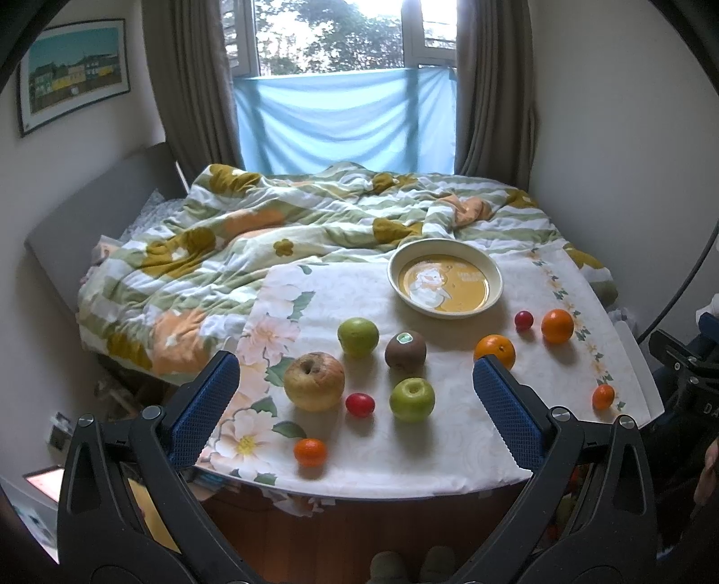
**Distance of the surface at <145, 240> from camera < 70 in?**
Yep

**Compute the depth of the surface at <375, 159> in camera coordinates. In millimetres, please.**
Its depth is about 1569 mm.

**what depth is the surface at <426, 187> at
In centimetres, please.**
The depth is 121.4 cm.

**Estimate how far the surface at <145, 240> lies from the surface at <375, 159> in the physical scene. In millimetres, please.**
About 1312 mm, straight-line.

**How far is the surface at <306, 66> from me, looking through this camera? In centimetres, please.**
122.8 cm from the camera.

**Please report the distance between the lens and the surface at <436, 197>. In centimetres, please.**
I'd estimate 111.5 cm.

